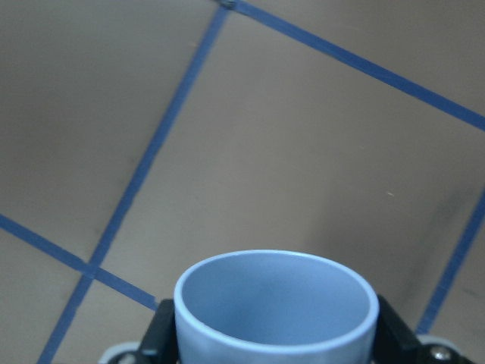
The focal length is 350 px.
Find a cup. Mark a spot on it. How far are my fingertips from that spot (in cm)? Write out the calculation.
Where the fingertips would meet: at (270, 309), depth ≈ 16.0 cm
Cup: at (251, 306), depth ≈ 16.6 cm
Forward = object depth − fingertip depth = 16.6 − 16.0 = 0.6 cm
Right of the fingertips ≈ -0.8 cm
Down from the fingertips ≈ 0.0 cm
Total distance = √(forward² + right² + down²) = √(0.6² + (-0.8)² + 0.0²) = 1.0 cm
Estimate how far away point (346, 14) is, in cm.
27.4
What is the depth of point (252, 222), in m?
0.273
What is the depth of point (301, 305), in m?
0.164
